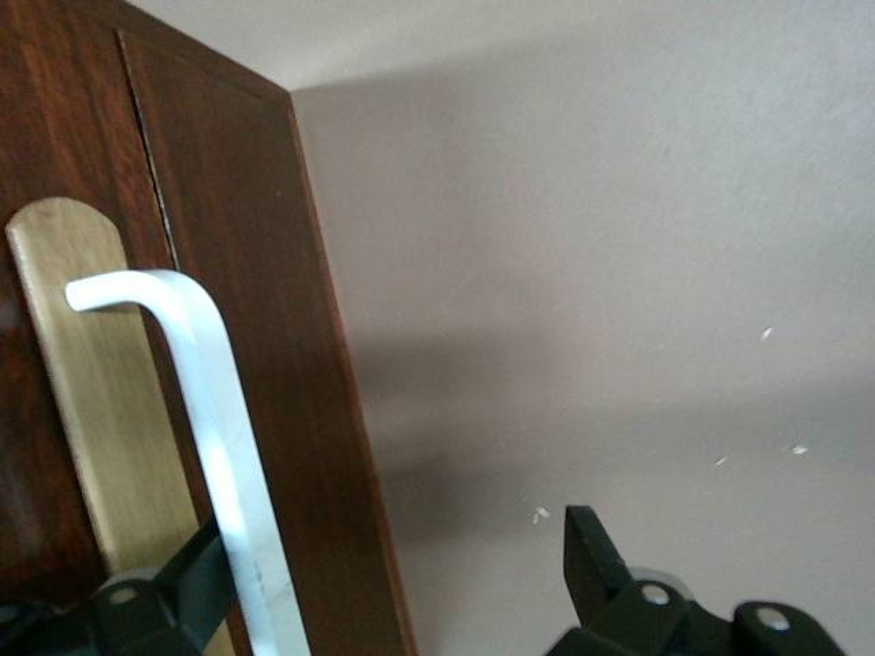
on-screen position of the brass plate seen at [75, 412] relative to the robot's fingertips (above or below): above
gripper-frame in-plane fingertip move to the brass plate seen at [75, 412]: 7.8 cm left, 4.7 cm up
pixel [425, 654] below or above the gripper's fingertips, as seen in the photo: below
